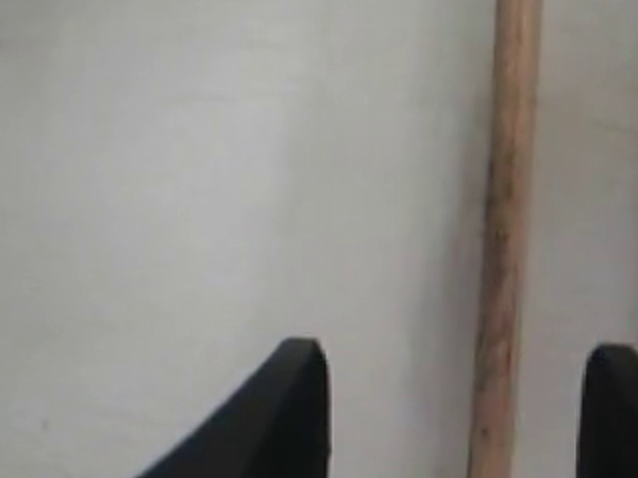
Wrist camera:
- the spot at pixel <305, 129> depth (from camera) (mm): 157
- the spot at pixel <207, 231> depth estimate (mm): 166
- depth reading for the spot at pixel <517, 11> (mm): 144
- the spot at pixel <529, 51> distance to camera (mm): 146
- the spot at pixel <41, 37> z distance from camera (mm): 163
